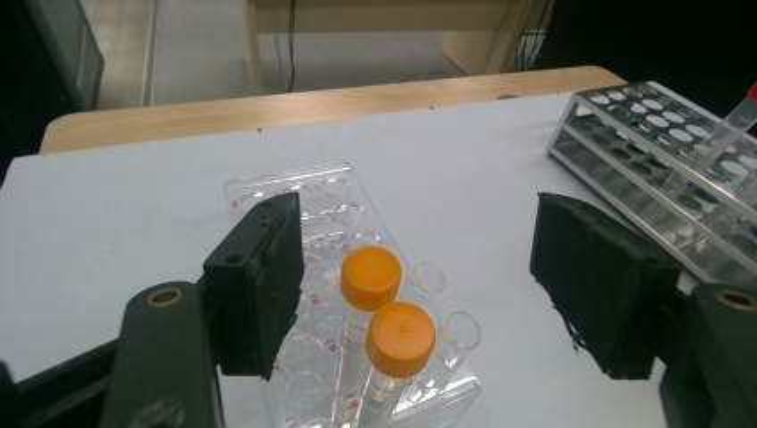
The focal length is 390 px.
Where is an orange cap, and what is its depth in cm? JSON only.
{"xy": [400, 341], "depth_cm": 11.5}
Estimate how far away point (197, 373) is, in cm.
5.2
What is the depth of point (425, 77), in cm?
201.5
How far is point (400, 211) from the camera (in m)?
0.33
